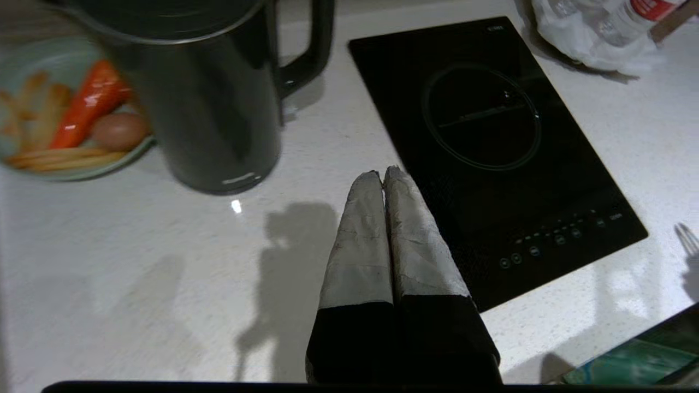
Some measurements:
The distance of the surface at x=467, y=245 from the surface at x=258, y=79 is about 32 cm.
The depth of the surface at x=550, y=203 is 51 cm.
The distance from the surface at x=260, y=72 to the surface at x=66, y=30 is 32 cm.
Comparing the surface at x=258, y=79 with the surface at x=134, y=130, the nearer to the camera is the surface at x=258, y=79.
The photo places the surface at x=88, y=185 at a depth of 40 cm.
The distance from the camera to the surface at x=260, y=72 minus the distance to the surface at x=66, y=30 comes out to -14 cm.
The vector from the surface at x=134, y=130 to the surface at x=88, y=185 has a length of 8 cm.
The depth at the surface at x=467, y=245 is 46 cm.
